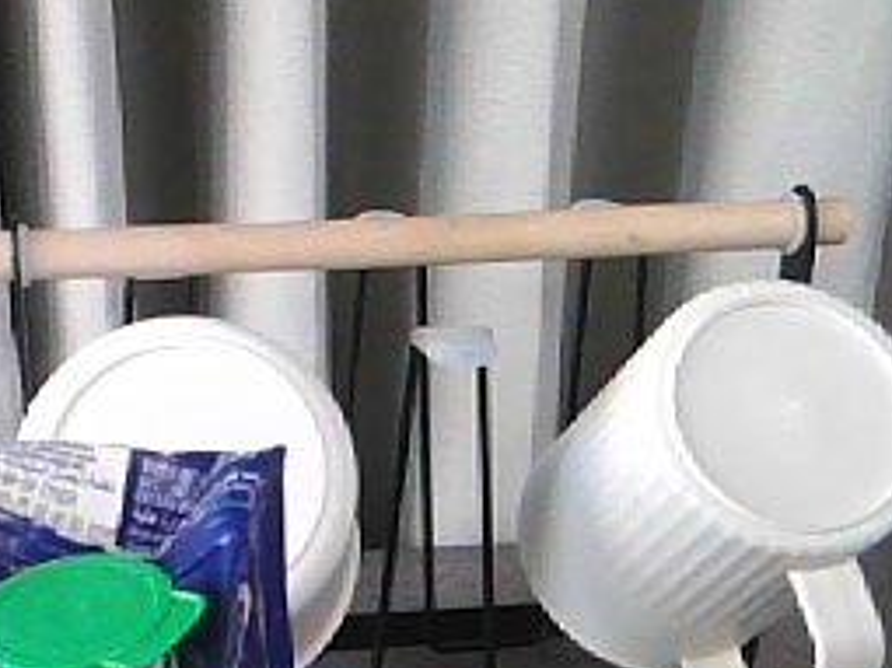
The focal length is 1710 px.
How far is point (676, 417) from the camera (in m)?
0.421
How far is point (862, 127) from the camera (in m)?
0.614
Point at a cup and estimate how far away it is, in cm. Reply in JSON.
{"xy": [757, 445], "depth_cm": 42.1}
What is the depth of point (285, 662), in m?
0.270
